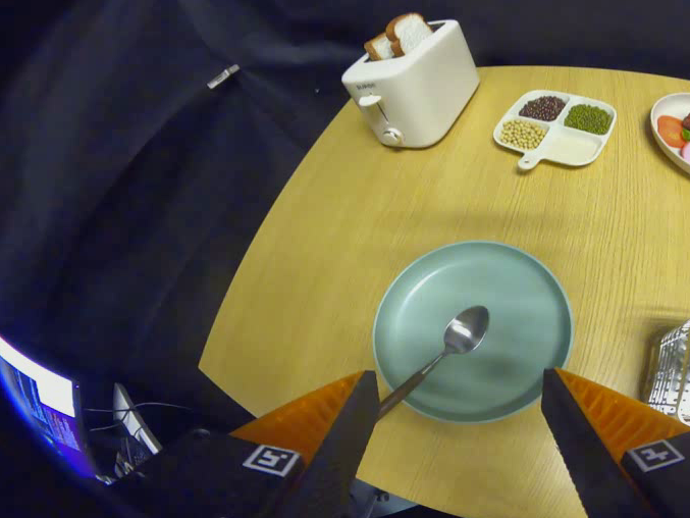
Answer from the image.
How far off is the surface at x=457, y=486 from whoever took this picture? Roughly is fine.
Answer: Estimated at 24 centimetres.
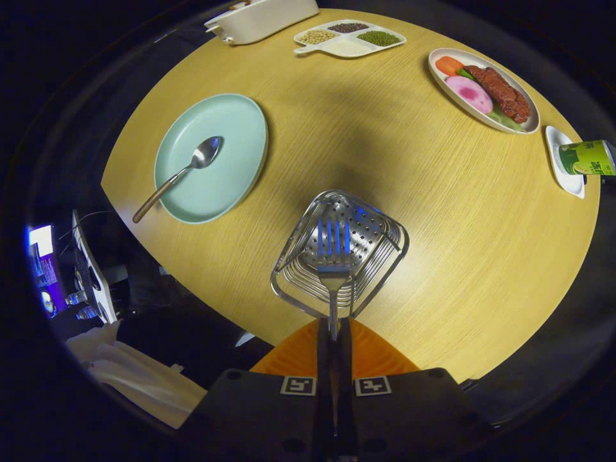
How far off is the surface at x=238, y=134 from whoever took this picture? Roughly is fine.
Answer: Estimated at 25 centimetres.
